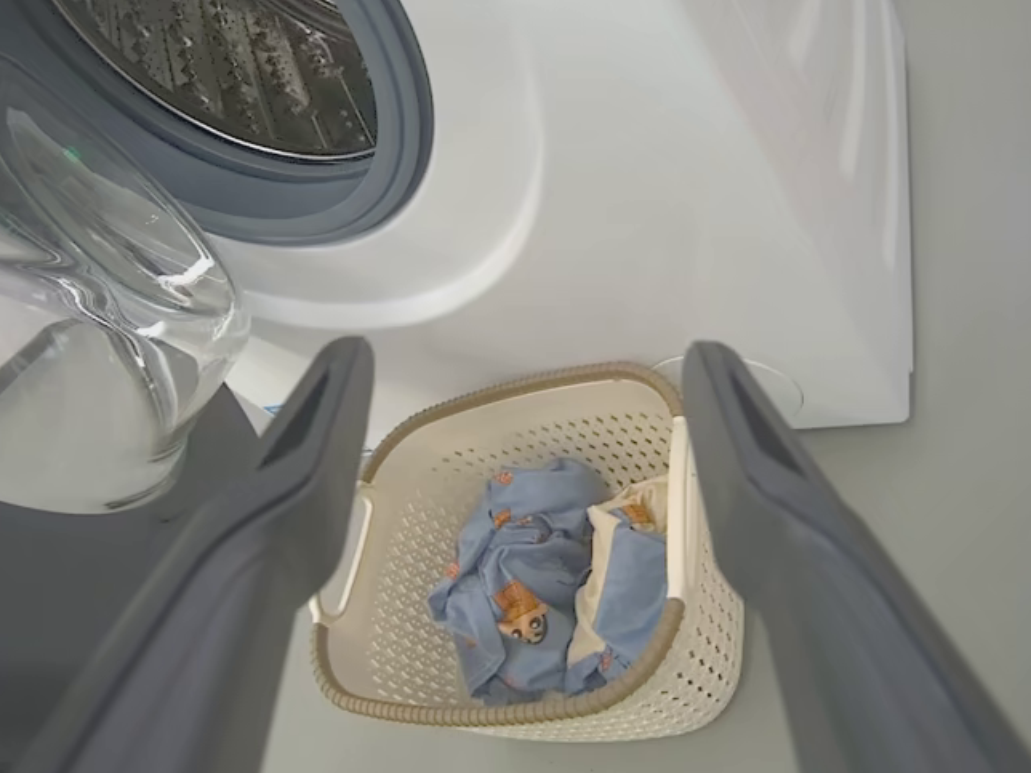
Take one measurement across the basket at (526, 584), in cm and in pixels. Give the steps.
True size ≈ 24.5 cm
Edge pixels: (526, 380), (526, 738)
Size in pixels = 738 - 380 = 358 px
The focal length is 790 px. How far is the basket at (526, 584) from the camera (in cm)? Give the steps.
Distance = focal length * true size / size in pixels = 790 * 24.5 / 358 = 54.1 cm
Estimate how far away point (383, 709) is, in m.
0.48
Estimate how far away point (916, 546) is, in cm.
49.5
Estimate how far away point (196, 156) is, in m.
0.61
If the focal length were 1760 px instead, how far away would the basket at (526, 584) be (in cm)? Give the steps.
Distance = focal length * true size / size in pixels = 1760 * 24.5 / 358 = 120.4 cm
